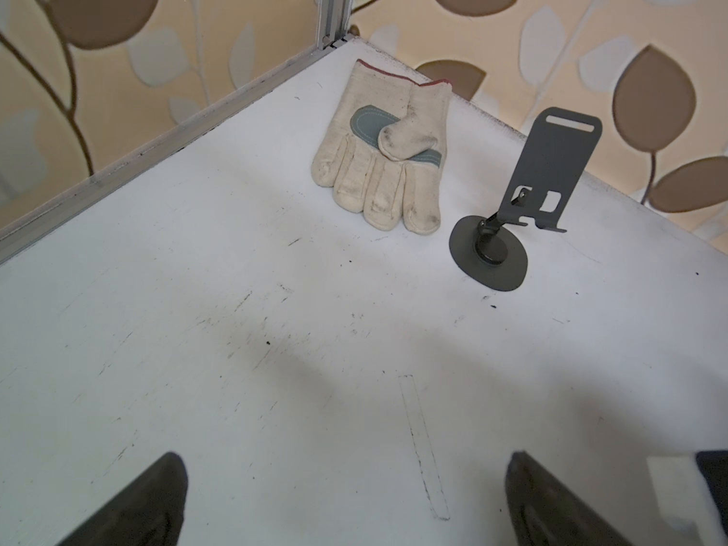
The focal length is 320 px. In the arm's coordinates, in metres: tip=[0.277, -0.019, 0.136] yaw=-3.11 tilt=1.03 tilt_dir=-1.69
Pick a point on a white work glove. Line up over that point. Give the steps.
White work glove: pixel (379, 187)
Going straight down, the gripper lands at: (297, 484)
Gap right in the picture ≈ 0.059 m
Gap up in the picture ≈ 0.233 m
Picture right, in the arm's axes = (cos(yaw), sin(yaw)) = (cos(-3.11), sin(-3.11)) = (-1.000, -0.032)
Picture up, in the arm's axes = (-sin(yaw), cos(yaw)) = (0.032, -1.000)
Move = gap right · picture right + gap up · picture up = 0.059 · (-1.000, -0.032) + 0.233 · (0.032, -1.000) = (-0.052, -0.235) m
New position = tip + move = (0.277, -0.019) + (-0.052, -0.235) = (0.225, -0.254) m
Length of the move = √((-0.052)² + (-0.235)²) = 0.241 m
Lined up to begin with (within 0.02 m)? 0.241 ≥ 0.02, so no
